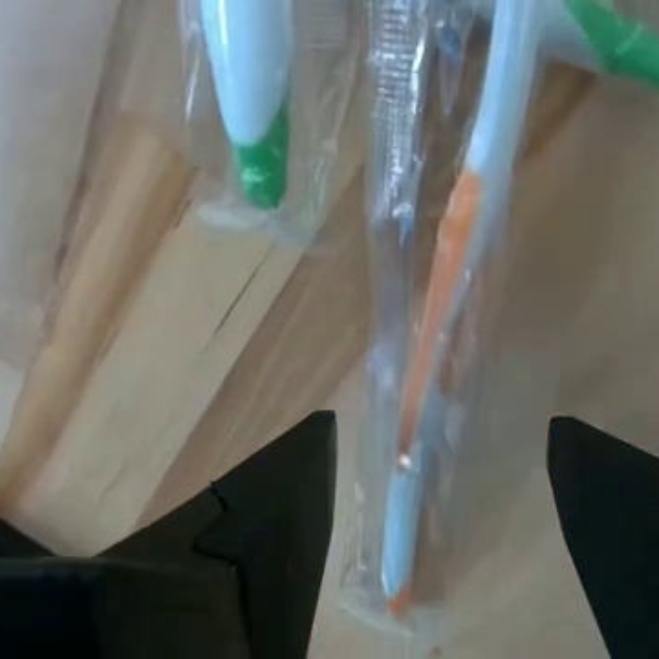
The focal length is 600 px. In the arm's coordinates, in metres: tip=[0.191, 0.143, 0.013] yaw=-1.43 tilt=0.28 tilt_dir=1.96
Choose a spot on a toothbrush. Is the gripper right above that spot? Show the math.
Toothbrush: at (240, 39)
Spot straight below the gripper: (454, 409)
Gap right in the image: about -0.025 m
Gap up in the image: about 0.066 m
Image right, in the arm's axes = (cos(yaw), sin(yaw)) = (cos(-1.43), sin(-1.43)) = (0.140, -0.990)
Image up, in the arm's axes = (-sin(yaw), cos(yaw)) = (0.990, 0.140)
Move = gap right * image right + gap up * image up = -0.025 * (0.140, -0.990) + 0.066 * (0.990, 0.140) = (0.062, 0.034) m
Goal = tip + move = (0.191, 0.143) + (0.062, 0.034) = (0.253, 0.177) m
Distance to move = sqrt(0.062^2 + 0.034^2) = 0.071 m
Lined up (within 0.02 m)? 0.071 >= 0.02, so no
